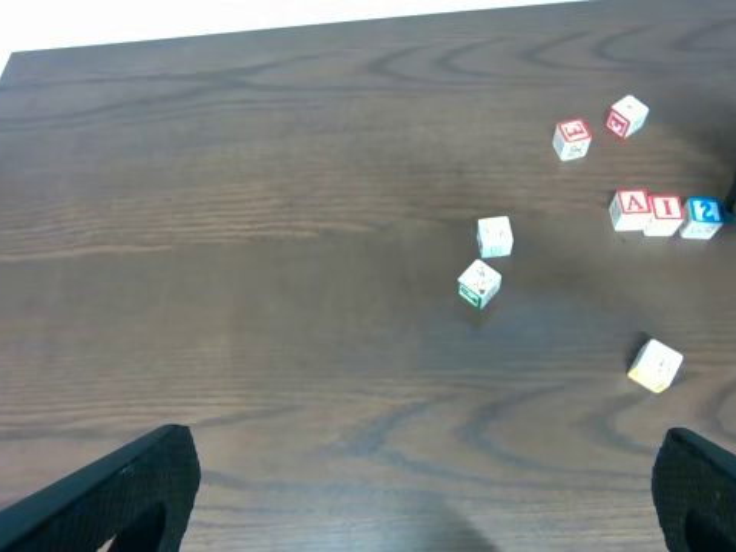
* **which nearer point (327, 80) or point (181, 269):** point (181, 269)
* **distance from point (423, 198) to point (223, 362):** 266 mm
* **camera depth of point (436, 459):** 422 mm
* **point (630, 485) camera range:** 388 mm
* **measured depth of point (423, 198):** 545 mm
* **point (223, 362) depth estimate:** 492 mm
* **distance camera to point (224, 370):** 489 mm
